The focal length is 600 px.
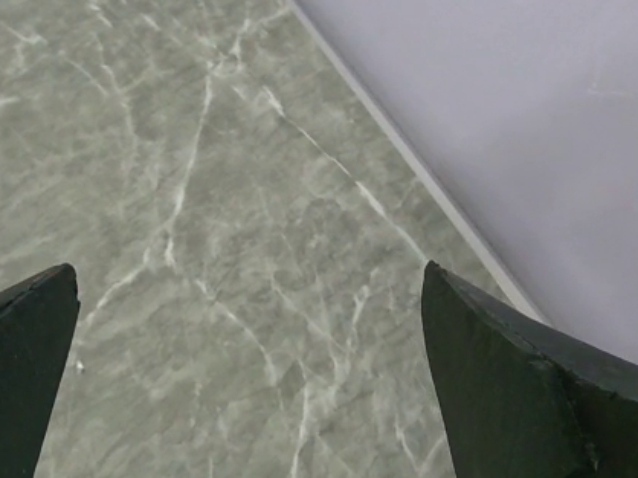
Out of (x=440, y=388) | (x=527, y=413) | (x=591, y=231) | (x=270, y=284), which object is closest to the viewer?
(x=527, y=413)

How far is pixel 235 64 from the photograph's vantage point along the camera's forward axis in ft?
1.545

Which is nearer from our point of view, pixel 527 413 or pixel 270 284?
pixel 527 413

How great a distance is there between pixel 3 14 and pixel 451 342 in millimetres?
517

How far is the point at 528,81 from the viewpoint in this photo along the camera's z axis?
33.8cm

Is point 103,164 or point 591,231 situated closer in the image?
point 591,231

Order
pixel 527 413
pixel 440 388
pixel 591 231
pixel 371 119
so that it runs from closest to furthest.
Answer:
pixel 527 413, pixel 440 388, pixel 591 231, pixel 371 119

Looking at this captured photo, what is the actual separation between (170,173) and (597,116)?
27.4 centimetres

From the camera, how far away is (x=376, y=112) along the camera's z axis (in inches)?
17.91

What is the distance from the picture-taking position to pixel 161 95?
45.6cm

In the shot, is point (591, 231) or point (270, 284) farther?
point (270, 284)

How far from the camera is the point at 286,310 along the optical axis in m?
0.387

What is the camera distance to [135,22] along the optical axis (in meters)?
0.488

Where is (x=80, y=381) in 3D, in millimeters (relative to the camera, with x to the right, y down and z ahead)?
(-147, 88, 363)

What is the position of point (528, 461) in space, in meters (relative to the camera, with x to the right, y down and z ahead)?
(0.031, 0.033, 0.092)

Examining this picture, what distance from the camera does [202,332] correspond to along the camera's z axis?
0.379 meters

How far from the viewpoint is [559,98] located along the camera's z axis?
1.060 ft

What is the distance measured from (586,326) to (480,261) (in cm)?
7.6

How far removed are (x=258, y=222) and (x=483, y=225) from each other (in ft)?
0.518

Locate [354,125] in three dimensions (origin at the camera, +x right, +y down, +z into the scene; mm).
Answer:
(26, -85, 449)

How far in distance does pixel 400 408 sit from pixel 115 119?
291 millimetres

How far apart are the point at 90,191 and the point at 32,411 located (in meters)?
0.324

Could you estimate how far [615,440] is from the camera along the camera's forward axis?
0.070m
